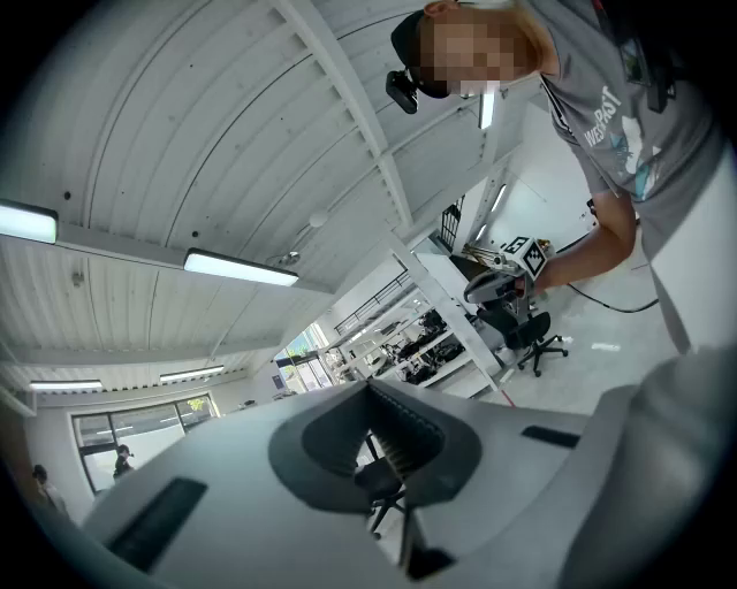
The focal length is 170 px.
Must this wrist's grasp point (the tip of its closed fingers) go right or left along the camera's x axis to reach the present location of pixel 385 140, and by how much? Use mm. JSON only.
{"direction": "right", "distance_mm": 167}

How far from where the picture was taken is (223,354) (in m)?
2.841

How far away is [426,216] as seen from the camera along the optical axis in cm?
321.0

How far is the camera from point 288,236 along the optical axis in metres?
2.067

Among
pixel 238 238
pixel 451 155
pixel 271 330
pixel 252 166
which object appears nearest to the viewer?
pixel 252 166

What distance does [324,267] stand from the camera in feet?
10.140

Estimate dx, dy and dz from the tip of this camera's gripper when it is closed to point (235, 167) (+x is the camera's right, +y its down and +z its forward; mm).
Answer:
(-1141, -1135, 944)

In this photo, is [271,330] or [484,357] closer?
[484,357]

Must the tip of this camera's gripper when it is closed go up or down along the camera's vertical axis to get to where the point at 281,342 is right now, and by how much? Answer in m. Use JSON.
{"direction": "down", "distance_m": 1.233}

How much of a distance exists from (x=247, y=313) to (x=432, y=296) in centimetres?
329.1

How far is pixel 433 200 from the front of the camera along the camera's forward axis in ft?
10.232

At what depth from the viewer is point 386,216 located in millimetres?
2895

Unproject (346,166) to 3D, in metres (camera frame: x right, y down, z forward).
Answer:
(-0.265, -1.464, 1.703)

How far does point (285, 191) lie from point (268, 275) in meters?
0.930

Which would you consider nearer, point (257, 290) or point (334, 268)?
point (257, 290)

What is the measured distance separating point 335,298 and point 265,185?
9.420 ft

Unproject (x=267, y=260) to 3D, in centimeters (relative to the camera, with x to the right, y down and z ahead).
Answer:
(-137.8, -46.4, 214.2)

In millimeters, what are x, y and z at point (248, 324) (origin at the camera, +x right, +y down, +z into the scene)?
(-2390, 601, 3002)

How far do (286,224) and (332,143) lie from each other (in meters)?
1.054

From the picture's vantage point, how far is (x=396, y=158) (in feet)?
6.322

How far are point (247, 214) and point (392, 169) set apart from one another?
5.914ft

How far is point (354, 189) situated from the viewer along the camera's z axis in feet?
6.679

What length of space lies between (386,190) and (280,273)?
1892mm

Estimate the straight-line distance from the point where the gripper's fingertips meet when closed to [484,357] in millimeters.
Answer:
3142

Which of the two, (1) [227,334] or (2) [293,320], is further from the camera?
(2) [293,320]

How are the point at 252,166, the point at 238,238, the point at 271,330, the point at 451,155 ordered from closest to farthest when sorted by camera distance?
the point at 252,166
the point at 238,238
the point at 451,155
the point at 271,330

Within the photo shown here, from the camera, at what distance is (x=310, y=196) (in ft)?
5.833
